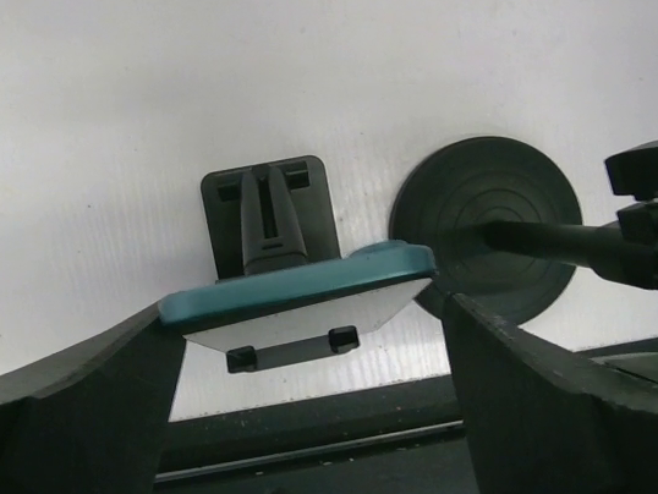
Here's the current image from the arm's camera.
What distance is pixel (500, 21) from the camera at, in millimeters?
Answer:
Looks like 276 mm.
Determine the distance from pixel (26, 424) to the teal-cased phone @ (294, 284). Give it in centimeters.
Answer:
Looks like 6.0 cm.
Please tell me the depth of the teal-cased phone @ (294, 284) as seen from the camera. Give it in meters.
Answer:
It's 0.114 m away.
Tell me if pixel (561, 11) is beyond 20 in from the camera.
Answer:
No.
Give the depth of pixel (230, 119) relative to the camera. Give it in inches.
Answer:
10.5 in from the camera.
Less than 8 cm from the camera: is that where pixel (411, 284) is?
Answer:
No.
